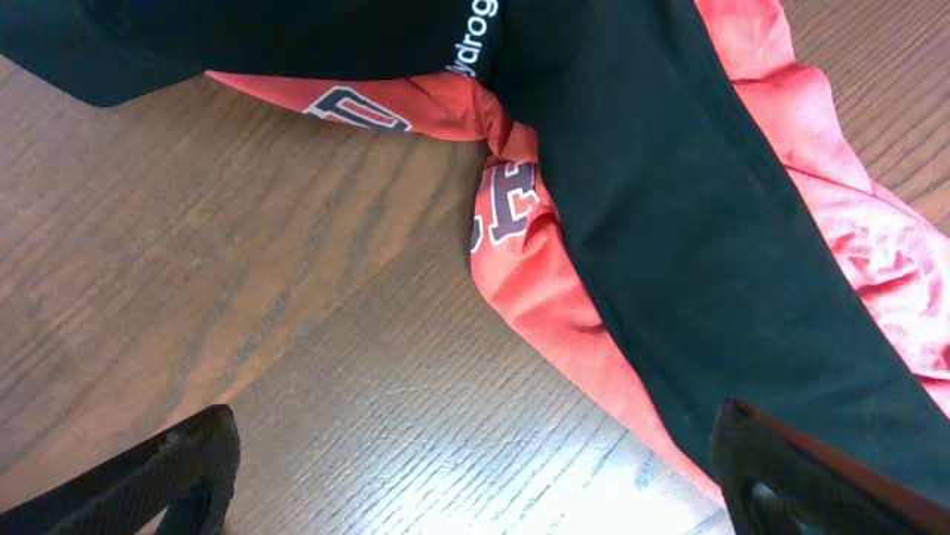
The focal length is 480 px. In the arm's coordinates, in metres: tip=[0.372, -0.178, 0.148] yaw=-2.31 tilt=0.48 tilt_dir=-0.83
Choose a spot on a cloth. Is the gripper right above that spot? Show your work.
Cloth: at (888, 245)
Where the gripper would land: (458, 348)
Gap right in the image ≈ 0.224 m
Gap up in the image ≈ 0.054 m
Image right, in the arm's axes = (cos(yaw), sin(yaw)) = (cos(-2.31), sin(-2.31)) = (-0.674, -0.739)
Image up, in the arm's axes = (-sin(yaw), cos(yaw)) = (0.739, -0.674)
Move = gap right × image right + gap up × image up = 0.224 × (-0.674, -0.739) + 0.054 × (0.739, -0.674) = (-0.111, -0.202) m
New position = tip + move = (0.372, -0.178) + (-0.111, -0.202) = (0.261, -0.380) m
Length of the move = √((-0.111)² + (-0.202)²) = 0.230 m
Lined up (within 0.02 m)? 0.230 ≥ 0.02, so no
